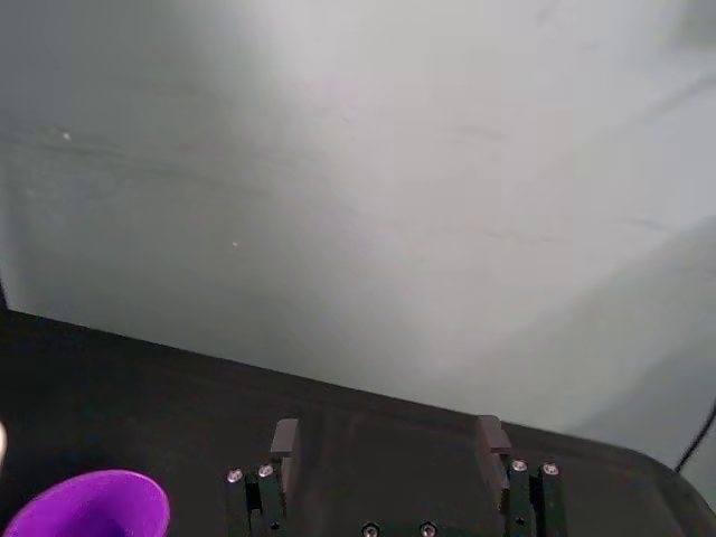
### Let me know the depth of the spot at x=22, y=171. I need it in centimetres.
approx. 80.7 centimetres

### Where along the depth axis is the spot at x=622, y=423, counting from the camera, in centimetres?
approx. 75.8 centimetres

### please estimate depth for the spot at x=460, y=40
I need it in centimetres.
approx. 62.2 centimetres

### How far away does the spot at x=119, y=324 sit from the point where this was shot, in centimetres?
approx. 87.4 centimetres

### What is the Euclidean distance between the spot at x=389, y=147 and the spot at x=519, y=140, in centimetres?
approx. 19.3 centimetres

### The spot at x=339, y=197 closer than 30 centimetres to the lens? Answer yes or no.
no

